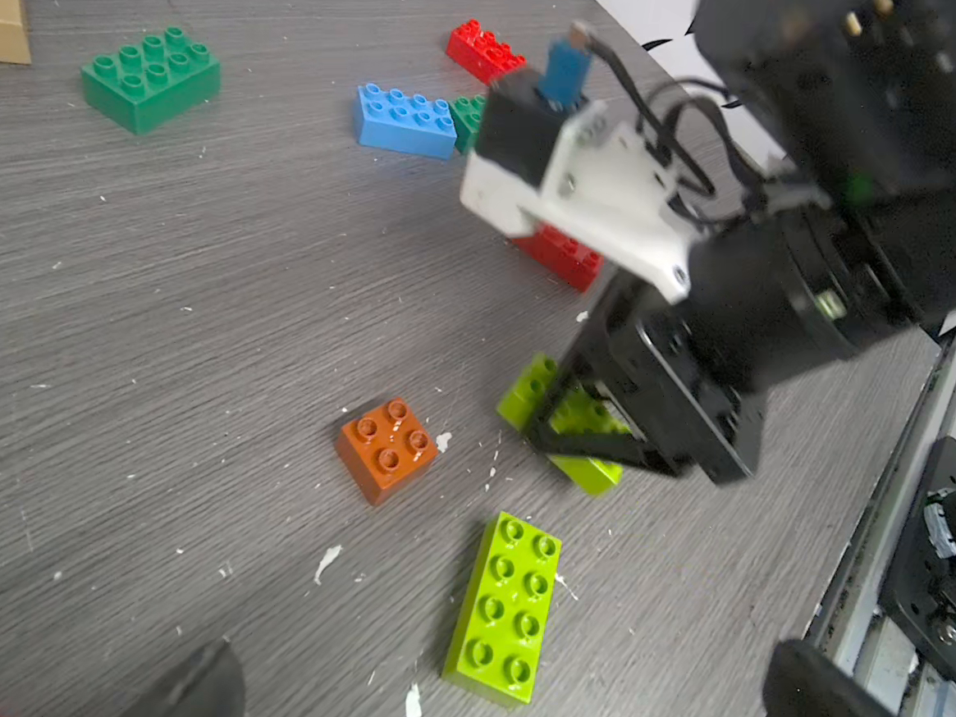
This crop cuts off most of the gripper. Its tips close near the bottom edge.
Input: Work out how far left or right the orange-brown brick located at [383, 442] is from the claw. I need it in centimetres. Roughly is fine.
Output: 5 centimetres left
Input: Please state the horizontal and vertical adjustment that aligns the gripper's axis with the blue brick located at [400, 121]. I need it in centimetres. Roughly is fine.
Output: 6 centimetres left, then 6 centimetres up
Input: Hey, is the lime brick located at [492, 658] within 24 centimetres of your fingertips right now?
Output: yes
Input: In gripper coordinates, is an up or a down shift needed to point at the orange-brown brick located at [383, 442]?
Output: down
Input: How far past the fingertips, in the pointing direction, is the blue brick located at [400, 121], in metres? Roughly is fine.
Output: around 0.33 metres
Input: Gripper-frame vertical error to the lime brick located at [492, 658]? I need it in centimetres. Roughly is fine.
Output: 10 centimetres down
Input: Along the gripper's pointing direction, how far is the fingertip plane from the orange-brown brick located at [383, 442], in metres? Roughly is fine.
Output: around 0.14 metres
